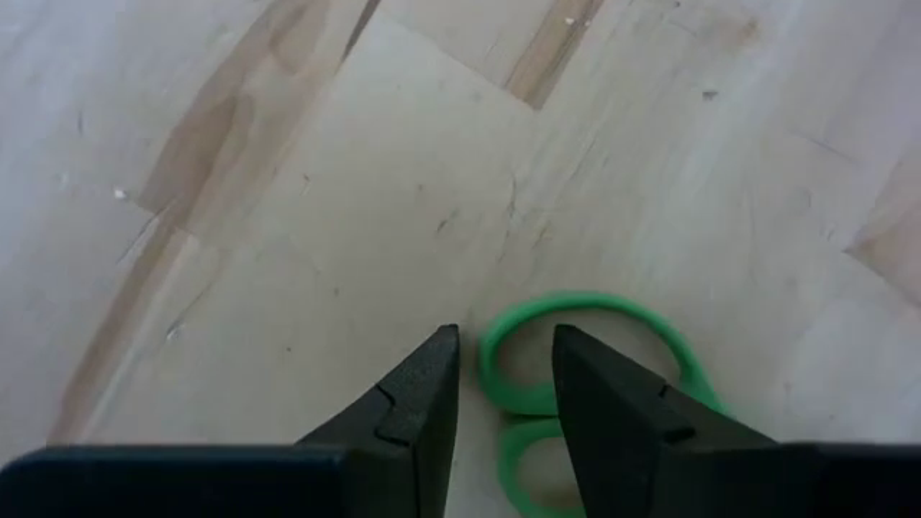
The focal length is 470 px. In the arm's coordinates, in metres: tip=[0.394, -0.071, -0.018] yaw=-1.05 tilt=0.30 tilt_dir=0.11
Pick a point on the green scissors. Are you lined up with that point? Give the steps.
Green scissors: pixel (528, 402)
Going straight down, the gripper lands at: (507, 345)
Gap right in the image ≈ 0.004 m
Gap up in the image ≈ -0.013 m
Image right, in the arm's axes = (cos(yaw), sin(yaw)) = (cos(-1.05), sin(-1.05)) = (0.498, -0.867)
Image up, in the arm's axes = (-sin(yaw), cos(yaw)) = (0.867, 0.498)
Move = gap right × image right + gap up × image up = 0.004 × (0.498, -0.867) + (-0.013) × (0.867, 0.498) = (-0.009, -0.010) m
New position = tip + move = (0.394, -0.071) + (-0.009, -0.010) = (0.385, -0.081) m
Distance to move = √((-0.009)² + (-0.010)²) = 0.013 m
Lined up (within 0.02 m)? 0.013 < 0.02, so yes
